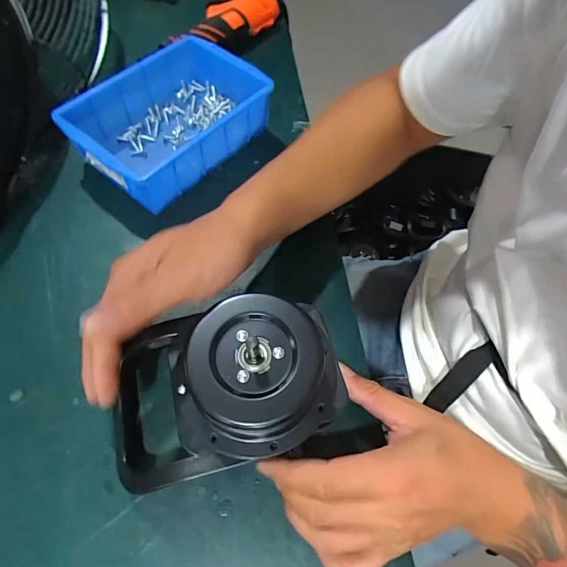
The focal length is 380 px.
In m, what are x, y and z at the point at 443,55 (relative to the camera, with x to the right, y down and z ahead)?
(0.129, -0.184, 0.309)

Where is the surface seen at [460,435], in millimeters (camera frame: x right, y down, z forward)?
(123, 105, 265)

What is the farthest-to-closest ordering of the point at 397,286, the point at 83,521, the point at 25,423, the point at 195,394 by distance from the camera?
the point at 397,286
the point at 25,423
the point at 83,521
the point at 195,394

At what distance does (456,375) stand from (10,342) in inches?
16.53

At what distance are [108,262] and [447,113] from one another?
13.34 inches

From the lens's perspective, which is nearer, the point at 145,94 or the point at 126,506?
the point at 126,506

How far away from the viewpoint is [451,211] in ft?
3.93

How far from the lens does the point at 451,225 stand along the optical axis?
3.766 ft

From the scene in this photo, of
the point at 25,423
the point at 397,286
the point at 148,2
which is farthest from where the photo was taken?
the point at 148,2

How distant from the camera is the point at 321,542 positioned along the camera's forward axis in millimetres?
244

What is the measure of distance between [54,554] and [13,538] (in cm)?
3.2

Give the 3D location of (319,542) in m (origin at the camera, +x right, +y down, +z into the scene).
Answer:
(0.023, 0.166, 0.245)

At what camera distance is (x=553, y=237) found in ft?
0.86

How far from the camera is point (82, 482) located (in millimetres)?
284

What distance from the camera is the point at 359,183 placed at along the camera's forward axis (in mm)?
380

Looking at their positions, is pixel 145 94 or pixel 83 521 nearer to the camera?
pixel 83 521

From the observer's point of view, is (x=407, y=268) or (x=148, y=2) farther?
(x=148, y=2)

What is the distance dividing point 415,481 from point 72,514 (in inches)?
9.44

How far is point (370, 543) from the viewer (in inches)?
9.50

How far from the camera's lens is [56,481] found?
11.19 inches

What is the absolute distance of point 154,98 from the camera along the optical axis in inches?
18.26

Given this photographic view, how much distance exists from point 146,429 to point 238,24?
53.0cm

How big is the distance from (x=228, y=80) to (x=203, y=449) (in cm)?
40.8
